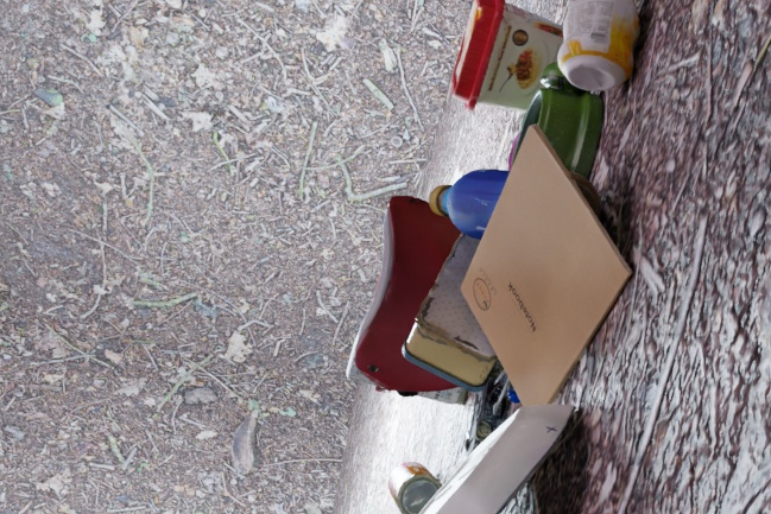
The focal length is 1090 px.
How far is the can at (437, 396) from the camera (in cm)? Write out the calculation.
Endpoints: (345, 367), (464, 404)
True size ≈ 15.2 cm
Apparent size = √((464 - 345)² + (404 - 367)²) = 125 px
Distance from the camera = focal length · true size / apparent size = 1090 · 15.2 / 125 = 132.5 cm
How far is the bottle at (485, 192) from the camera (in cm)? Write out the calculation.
Endpoints: (437, 214), (581, 178)
True size ≈ 12.9 cm
Apparent size = √((581 - 437)² + (214 - 178)²) = 148 px
Distance from the camera = focal length · true size / apparent size = 1090 · 12.9 / 148 = 95.0 cm
